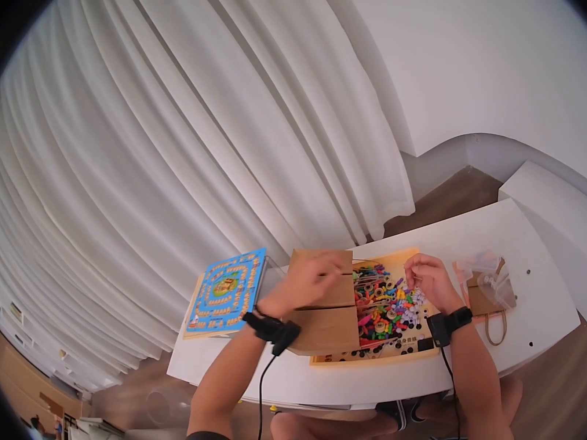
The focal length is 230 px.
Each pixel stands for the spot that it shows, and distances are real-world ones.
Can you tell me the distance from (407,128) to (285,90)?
0.707 m

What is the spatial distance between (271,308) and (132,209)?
979 millimetres

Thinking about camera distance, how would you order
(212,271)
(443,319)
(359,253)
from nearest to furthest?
(443,319) → (359,253) → (212,271)

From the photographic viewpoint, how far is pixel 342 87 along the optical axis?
0.812 meters

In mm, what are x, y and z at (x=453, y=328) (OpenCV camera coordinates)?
(305, 205, 314)

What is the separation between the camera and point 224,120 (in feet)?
2.612

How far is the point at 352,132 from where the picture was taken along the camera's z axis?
35.71 inches

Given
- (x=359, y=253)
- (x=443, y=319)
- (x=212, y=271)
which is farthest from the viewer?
(x=212, y=271)

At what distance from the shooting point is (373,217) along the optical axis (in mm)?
1130

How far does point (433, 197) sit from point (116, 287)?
7.805ft

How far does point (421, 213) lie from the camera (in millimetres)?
1661

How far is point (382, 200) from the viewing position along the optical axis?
1.087 metres

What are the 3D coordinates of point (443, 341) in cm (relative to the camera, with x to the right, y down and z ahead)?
(28.3, 23.0, 31.2)

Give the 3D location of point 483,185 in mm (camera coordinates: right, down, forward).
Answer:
(1542, -316, 1353)

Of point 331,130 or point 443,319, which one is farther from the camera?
point 331,130

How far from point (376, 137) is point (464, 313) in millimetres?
832

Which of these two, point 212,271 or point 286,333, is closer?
point 286,333

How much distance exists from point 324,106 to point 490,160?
1418mm

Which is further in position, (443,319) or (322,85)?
(322,85)

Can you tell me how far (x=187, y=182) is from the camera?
0.883 m

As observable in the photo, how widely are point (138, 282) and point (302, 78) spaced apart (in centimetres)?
136.2

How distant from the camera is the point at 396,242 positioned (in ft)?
2.012

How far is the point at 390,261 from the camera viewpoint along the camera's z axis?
57.6cm
